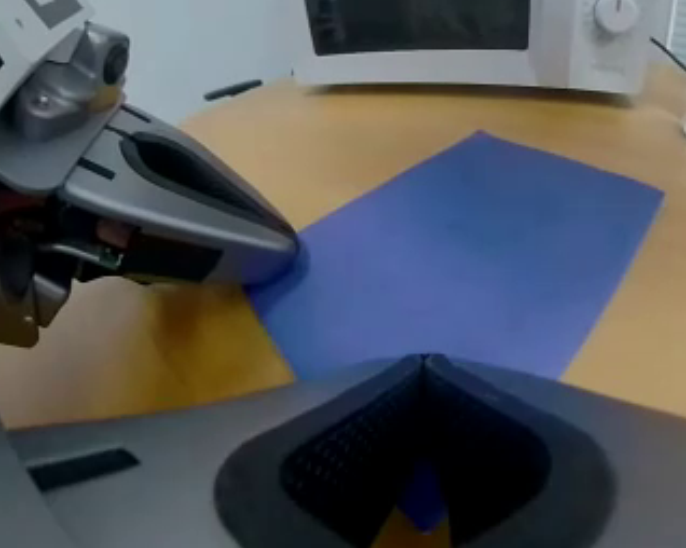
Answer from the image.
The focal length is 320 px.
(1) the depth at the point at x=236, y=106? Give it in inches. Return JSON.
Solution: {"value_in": 17.9}
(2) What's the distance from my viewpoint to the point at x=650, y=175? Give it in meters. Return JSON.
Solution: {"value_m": 0.148}
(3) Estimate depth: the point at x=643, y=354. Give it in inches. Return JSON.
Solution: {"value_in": 3.6}
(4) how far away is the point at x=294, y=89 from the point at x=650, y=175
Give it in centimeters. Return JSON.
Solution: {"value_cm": 48.3}
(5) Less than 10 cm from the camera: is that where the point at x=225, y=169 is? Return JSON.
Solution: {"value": false}
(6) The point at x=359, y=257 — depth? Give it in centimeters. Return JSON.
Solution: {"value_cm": 16.7}
